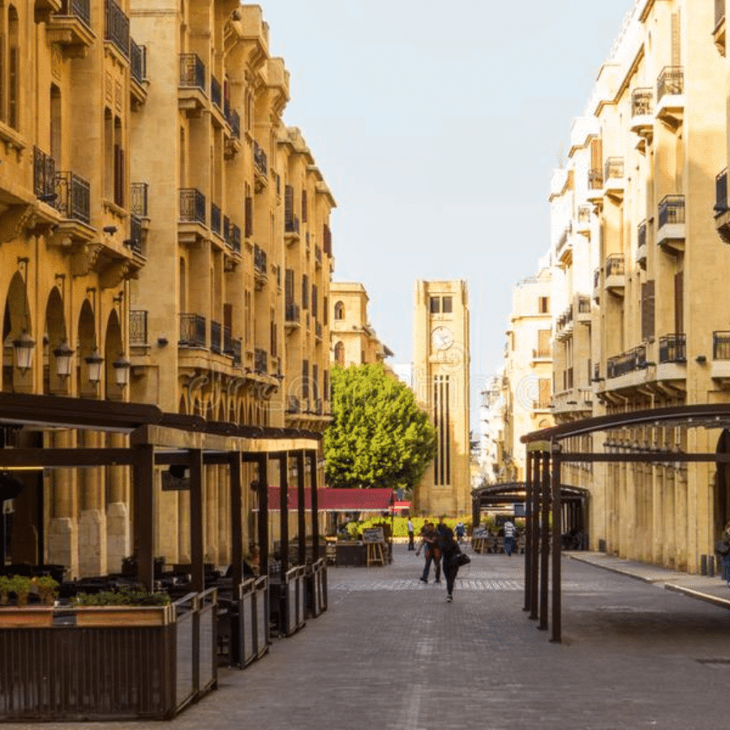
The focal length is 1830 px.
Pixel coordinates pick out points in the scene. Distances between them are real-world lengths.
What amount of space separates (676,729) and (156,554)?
91.6 ft

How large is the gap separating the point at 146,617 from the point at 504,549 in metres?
55.6

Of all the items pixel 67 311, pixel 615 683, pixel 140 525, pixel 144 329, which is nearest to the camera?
pixel 140 525

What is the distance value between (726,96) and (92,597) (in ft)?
103

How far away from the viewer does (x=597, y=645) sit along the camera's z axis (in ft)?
87.0

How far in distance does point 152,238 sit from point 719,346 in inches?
584

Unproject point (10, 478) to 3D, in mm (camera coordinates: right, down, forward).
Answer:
(-5496, 1752, 28391)

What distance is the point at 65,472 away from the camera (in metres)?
34.2

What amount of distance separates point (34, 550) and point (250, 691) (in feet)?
47.2

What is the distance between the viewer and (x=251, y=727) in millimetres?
17172

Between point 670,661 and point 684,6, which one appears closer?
point 670,661

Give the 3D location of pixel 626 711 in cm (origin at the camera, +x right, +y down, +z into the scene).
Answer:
(262, 348, 1839)

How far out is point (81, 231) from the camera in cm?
3197

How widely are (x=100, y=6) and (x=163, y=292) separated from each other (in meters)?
12.8

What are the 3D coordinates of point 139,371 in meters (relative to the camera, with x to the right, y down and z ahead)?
(-5.74, 0.16, 46.72)

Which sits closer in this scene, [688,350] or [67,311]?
[67,311]

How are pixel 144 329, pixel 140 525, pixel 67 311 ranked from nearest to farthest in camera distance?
1. pixel 140 525
2. pixel 67 311
3. pixel 144 329

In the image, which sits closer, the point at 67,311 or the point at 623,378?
the point at 67,311

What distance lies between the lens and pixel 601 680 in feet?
70.0

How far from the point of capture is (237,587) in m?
23.3

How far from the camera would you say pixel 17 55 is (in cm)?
2828

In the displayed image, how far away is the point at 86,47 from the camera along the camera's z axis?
109 ft

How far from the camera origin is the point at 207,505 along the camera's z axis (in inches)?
2125
